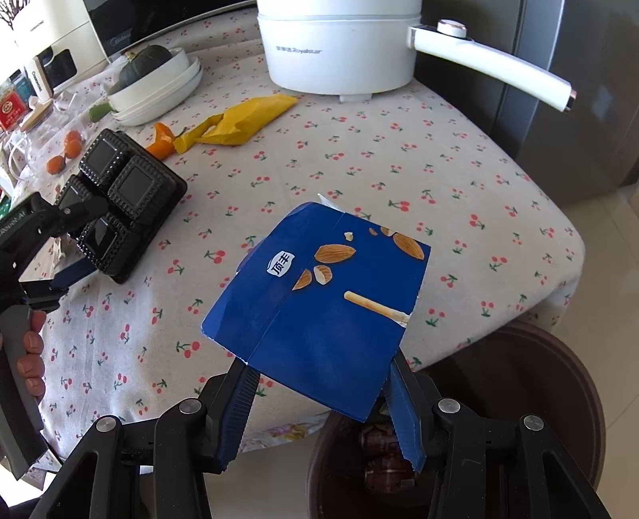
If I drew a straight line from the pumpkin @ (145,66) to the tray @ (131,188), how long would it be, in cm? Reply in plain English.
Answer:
The vector from the pumpkin @ (145,66) to the tray @ (131,188) has a length of 30.5 cm.
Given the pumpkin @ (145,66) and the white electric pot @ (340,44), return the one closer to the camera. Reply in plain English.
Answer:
Of the pumpkin @ (145,66) and the white electric pot @ (340,44), nearest the camera position is the white electric pot.
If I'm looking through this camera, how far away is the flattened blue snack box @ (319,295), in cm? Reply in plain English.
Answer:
From the viewpoint of this photo, the flattened blue snack box @ (319,295) is 10.7 cm away.
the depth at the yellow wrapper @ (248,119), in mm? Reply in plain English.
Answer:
From where the picture was taken, the yellow wrapper @ (248,119) is about 283 mm away.
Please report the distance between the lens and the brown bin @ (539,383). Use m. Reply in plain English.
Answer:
The estimated depth of the brown bin @ (539,383) from the camera is 0.198 m.
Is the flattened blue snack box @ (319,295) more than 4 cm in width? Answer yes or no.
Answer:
yes
